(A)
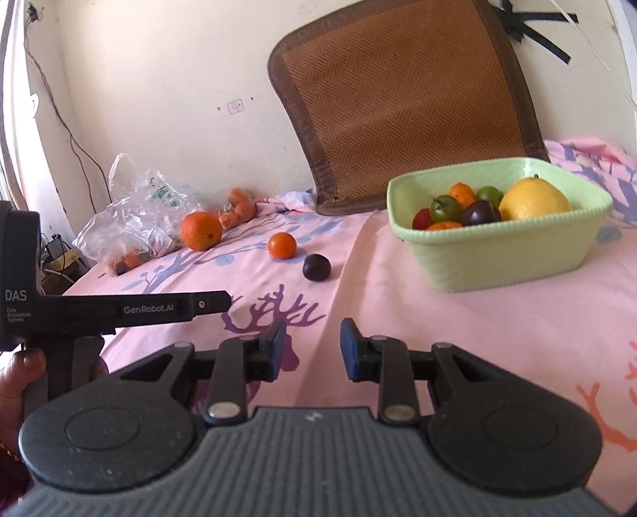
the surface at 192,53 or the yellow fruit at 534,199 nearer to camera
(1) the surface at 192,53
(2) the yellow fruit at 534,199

(2)

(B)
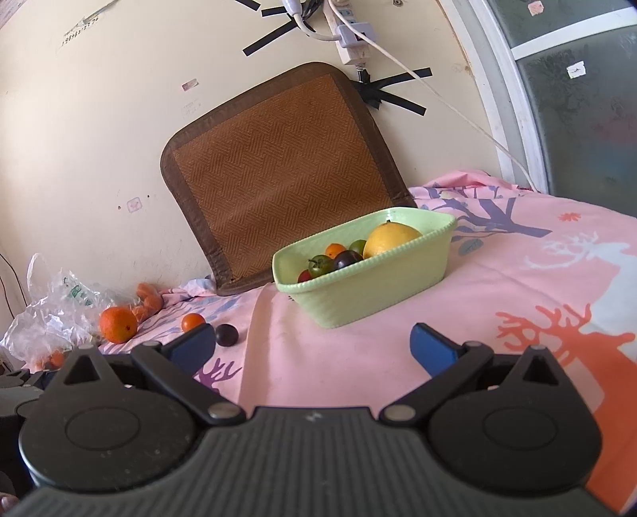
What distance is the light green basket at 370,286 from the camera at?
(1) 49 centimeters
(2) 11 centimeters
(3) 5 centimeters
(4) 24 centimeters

(4)

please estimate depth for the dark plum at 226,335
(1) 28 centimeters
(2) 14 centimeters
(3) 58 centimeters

(1)

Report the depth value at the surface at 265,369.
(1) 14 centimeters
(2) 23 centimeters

(2)

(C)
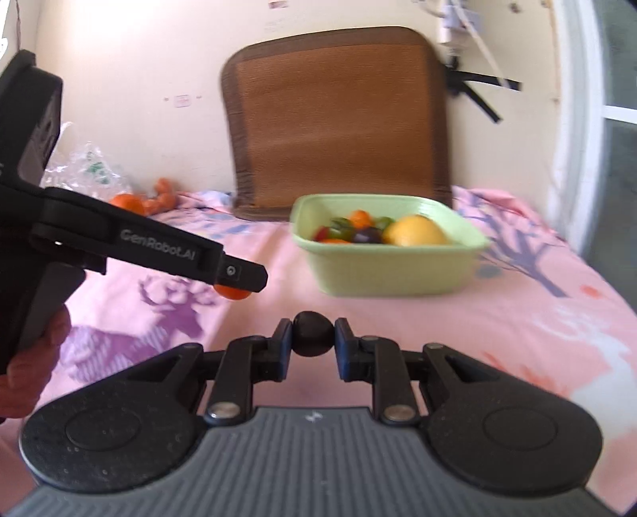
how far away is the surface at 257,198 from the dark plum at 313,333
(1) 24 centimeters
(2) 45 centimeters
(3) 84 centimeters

(2)

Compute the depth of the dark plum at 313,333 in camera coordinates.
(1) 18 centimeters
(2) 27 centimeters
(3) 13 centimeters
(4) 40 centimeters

(3)

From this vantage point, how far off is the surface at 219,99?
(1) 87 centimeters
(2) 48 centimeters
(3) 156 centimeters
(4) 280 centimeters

(2)

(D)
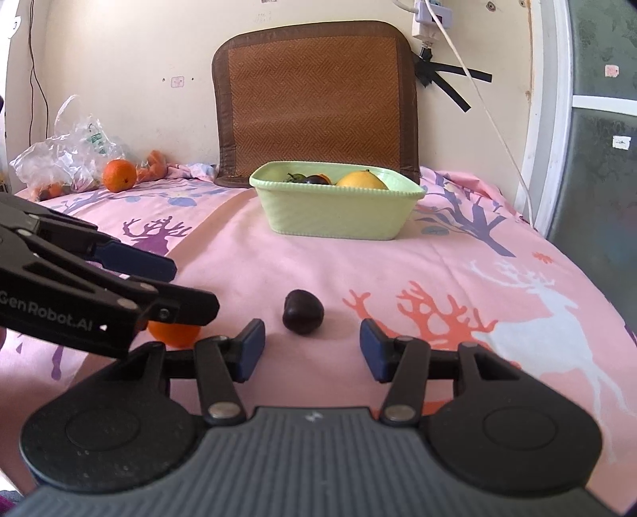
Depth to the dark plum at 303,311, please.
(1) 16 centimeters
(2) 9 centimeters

(1)

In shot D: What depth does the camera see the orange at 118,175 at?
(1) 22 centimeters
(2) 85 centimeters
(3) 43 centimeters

(3)

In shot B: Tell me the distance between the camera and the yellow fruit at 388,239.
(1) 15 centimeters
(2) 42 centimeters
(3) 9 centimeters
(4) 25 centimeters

(4)

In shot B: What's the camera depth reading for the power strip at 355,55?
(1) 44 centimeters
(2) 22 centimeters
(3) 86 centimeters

(1)

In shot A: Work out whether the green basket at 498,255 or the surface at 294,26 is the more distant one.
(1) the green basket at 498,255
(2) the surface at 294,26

(2)

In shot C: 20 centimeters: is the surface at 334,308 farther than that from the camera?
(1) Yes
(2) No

(1)

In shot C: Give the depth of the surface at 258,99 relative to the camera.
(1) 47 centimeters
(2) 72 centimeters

(1)

